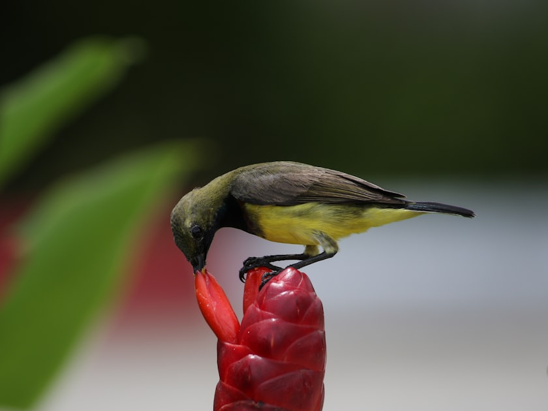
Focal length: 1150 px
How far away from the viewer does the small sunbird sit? 13.1 in
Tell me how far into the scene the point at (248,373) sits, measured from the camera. 12.1 in
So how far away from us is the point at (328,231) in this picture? 13.0 in
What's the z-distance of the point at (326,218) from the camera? 13.0 in
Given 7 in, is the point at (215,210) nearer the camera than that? no
